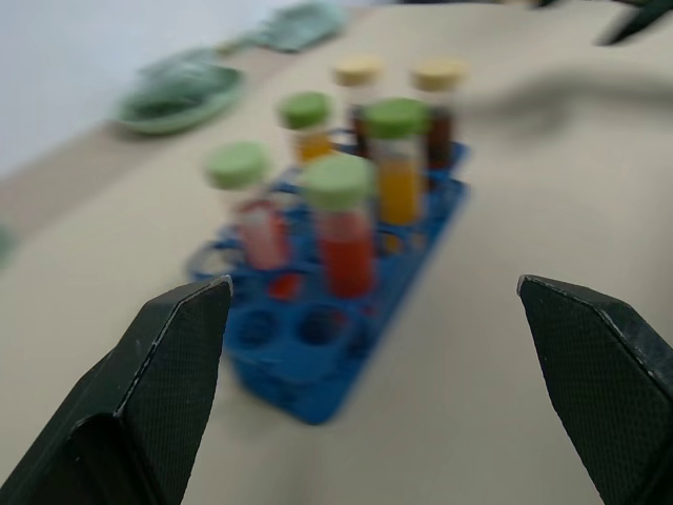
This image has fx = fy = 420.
### whats closer to the camera point 227,173 or point 475,222
Return JSON.
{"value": "point 227,173"}

### what depth is point 298,489 at
Answer in centimeters. Return JSON.
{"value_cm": 20.0}

### depth of point 600,335
Answer in centimeters. Return JSON.
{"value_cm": 7.1}

### Checking: how far is point 189,383 from my camera right now? Answer in centimeters. Return JSON.
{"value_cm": 7.5}

### Along the viewing direction, how far away is point 402,329? Answer in centimeters. Return JSON.
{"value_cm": 26.3}

### How far is point 294,398 from where the picture was taken? Answer in centimeters. Return JSON.
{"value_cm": 23.4}

